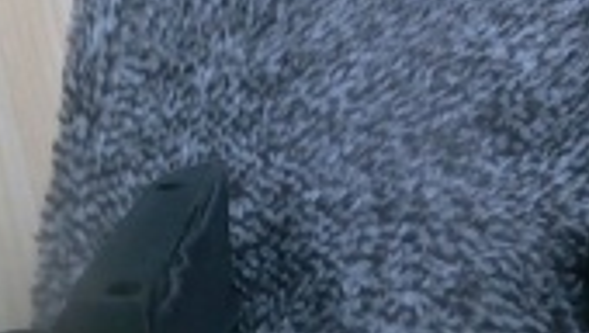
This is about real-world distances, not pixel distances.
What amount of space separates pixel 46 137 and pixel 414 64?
7.6 cm

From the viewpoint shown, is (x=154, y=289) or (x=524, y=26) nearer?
(x=154, y=289)

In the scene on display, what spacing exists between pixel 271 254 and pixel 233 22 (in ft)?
0.144

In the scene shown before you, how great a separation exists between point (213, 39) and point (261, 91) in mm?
14

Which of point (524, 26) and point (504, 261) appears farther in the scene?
point (524, 26)

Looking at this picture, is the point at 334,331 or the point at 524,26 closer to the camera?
the point at 334,331

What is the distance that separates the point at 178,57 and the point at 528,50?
5.6 centimetres

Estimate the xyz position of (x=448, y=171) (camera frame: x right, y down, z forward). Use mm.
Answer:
(22, 1, 106)

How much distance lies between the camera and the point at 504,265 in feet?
0.316

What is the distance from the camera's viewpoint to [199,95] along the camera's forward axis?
0.120m

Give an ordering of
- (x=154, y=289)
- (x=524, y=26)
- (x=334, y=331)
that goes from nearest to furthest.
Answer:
(x=154, y=289) < (x=334, y=331) < (x=524, y=26)

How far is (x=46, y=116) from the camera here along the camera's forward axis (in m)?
0.155

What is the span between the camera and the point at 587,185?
10.3 centimetres

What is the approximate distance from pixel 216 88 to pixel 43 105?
5.3 centimetres

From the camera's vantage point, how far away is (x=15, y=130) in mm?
154

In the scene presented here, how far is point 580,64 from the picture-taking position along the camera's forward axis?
11.4cm

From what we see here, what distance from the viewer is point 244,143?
0.115 m

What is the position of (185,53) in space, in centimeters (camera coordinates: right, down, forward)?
(-1.7, -1.8, 12.4)

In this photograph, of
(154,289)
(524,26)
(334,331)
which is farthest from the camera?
(524,26)

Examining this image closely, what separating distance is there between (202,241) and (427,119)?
0.043 metres

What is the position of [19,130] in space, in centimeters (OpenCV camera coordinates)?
(-5.5, -0.7, 15.4)

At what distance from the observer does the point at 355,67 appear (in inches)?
4.72

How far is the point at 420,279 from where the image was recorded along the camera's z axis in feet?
0.316
